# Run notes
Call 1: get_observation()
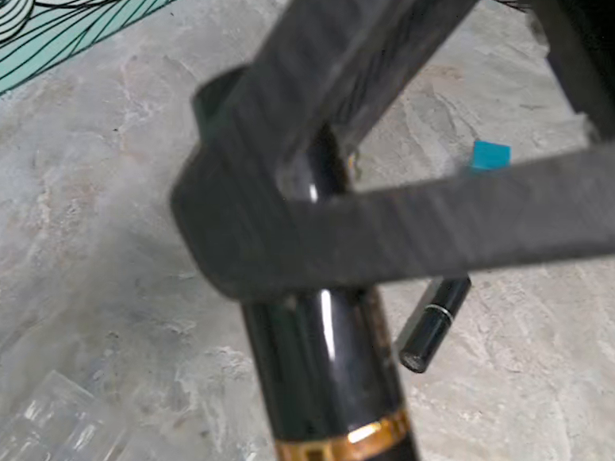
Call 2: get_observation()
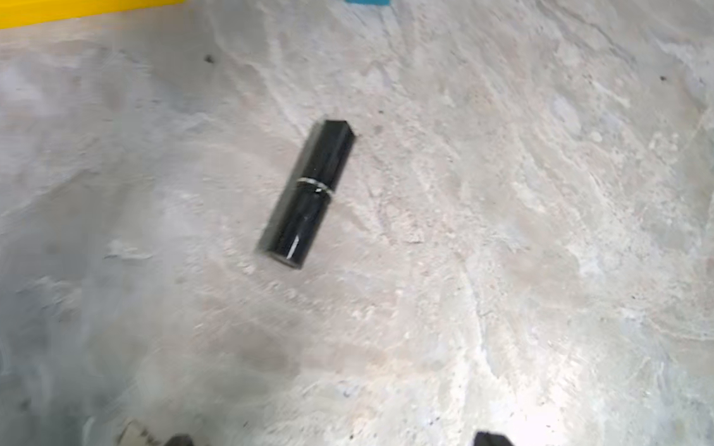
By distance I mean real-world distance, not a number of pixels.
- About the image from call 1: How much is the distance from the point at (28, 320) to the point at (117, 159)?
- About 155 mm.
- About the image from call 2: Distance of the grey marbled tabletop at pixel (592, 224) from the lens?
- About 238 mm.
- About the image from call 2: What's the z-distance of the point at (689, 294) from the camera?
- About 231 mm.
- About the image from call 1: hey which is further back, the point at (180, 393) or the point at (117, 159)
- The point at (117, 159).
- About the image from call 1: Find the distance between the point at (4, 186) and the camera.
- About 455 mm.
